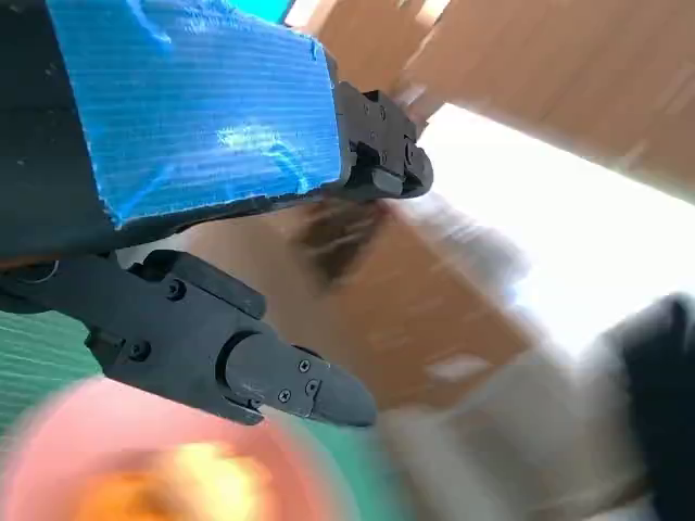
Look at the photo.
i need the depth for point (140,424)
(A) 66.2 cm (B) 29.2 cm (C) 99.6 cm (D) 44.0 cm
(B)
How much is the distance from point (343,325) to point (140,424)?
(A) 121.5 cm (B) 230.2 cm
(B)
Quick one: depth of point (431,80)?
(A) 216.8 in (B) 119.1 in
(B)
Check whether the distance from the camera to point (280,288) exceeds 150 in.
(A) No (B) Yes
(A)
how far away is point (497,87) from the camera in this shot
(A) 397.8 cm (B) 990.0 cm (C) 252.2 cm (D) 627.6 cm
(C)
